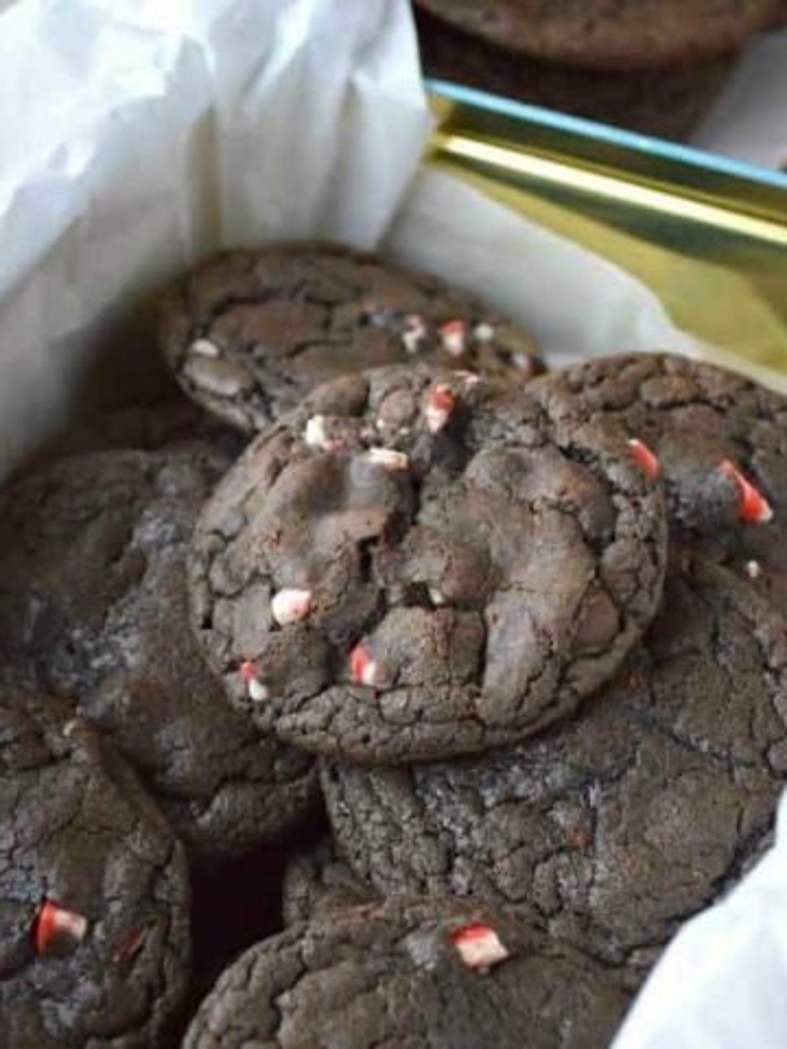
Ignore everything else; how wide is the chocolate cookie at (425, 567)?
68 mm

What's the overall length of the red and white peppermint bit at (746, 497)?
11 mm

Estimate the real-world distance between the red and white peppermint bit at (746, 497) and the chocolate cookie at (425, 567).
57 mm

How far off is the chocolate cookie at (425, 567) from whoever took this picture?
412 mm

